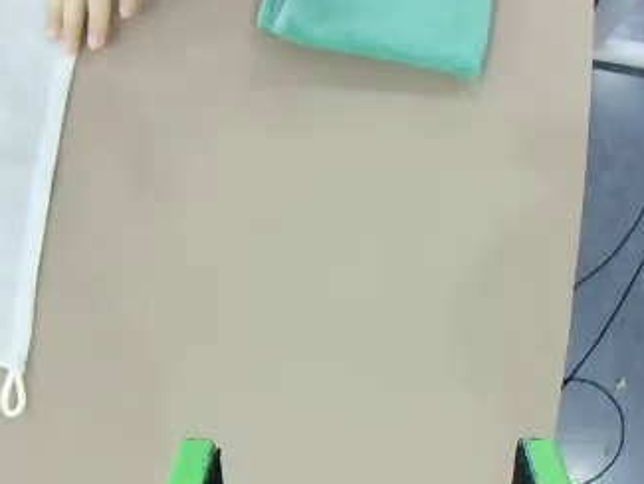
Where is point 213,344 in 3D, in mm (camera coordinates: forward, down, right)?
(545, 78, -84)

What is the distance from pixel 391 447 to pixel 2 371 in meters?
0.324

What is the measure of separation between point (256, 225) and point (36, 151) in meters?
0.201

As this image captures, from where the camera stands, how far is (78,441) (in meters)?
0.545

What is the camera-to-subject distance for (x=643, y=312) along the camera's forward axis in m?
1.381

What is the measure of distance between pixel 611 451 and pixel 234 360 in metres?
1.104

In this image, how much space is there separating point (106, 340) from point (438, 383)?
26.2 cm

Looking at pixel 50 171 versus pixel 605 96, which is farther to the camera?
pixel 605 96

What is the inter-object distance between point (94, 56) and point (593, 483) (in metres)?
1.263

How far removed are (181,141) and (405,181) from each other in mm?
179

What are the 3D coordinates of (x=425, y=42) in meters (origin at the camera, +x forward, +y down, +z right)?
(0.535, -0.153, 0.078)

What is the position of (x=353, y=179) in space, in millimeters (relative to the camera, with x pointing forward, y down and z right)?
(551, -48, 24)

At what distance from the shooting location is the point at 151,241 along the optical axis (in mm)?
557

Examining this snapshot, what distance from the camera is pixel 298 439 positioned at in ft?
1.752

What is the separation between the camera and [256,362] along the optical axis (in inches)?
21.34

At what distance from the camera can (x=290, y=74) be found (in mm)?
563

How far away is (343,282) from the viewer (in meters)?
0.543

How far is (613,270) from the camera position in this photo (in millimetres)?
1394

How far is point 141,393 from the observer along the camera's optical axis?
1.790ft

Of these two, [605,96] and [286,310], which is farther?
[605,96]

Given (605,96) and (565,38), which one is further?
(605,96)
